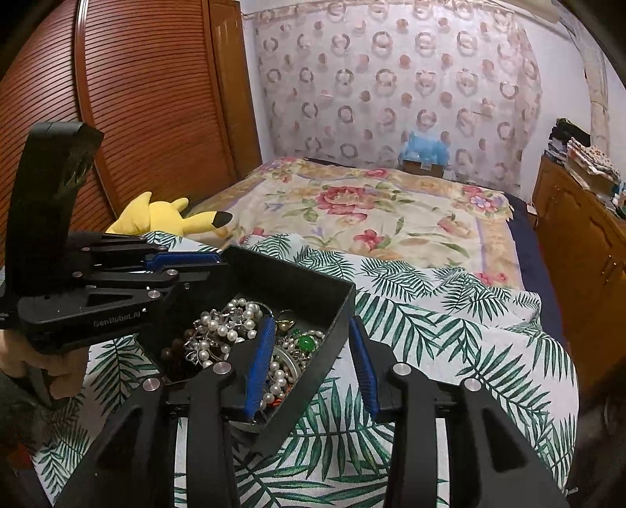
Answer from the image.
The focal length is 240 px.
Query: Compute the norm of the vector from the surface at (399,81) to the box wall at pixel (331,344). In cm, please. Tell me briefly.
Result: Roughly 191.2 centimetres in a straight line.
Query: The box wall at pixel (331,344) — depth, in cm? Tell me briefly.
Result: Roughly 15.2 centimetres.
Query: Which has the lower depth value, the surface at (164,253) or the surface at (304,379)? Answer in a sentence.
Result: That would be the surface at (304,379).
